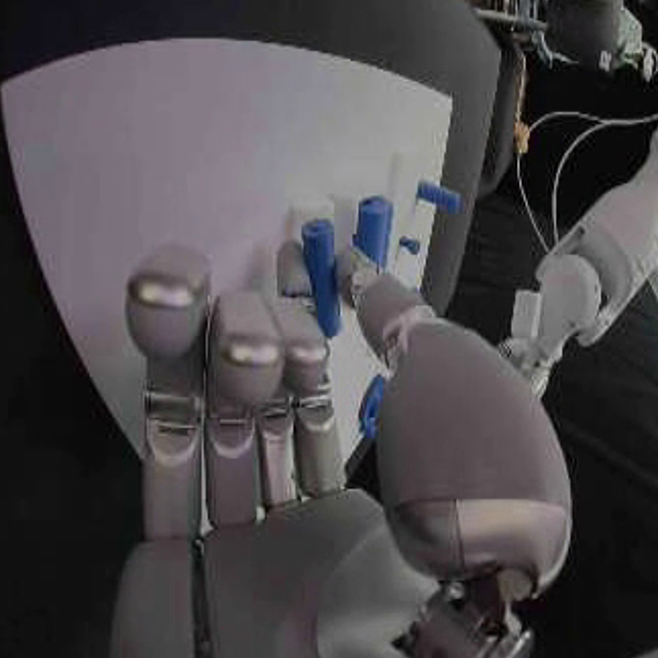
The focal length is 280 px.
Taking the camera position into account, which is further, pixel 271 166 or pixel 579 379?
pixel 579 379

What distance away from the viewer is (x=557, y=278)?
252 mm

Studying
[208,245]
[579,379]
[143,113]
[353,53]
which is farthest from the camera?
[579,379]

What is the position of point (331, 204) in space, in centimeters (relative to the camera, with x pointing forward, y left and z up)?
(15.4, -0.1, 5.8)

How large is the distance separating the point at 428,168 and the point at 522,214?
7.864 ft

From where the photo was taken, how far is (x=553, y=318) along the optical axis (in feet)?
0.848

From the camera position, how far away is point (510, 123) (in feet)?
3.405

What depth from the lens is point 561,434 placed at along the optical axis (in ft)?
2.686

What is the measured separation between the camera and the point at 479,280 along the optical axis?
1.457 m

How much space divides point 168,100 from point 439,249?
1.484 ft

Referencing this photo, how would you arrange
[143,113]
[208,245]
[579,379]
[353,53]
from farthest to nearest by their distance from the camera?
[579,379], [353,53], [208,245], [143,113]

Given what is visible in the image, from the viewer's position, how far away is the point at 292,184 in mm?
132

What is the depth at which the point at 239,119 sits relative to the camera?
0.096m

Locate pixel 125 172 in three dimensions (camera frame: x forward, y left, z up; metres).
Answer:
(0.070, 0.067, 0.041)

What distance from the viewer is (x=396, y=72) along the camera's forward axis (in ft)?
0.574

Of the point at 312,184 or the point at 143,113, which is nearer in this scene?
the point at 143,113

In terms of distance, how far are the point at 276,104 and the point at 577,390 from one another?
1.449 meters

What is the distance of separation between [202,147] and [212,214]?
22mm

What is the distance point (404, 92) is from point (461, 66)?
19.5cm

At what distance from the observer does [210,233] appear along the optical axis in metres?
0.106

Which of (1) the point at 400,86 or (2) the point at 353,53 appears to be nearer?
(2) the point at 353,53

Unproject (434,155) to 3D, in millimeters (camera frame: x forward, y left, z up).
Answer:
(275, -118, 159)

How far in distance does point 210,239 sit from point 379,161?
137mm
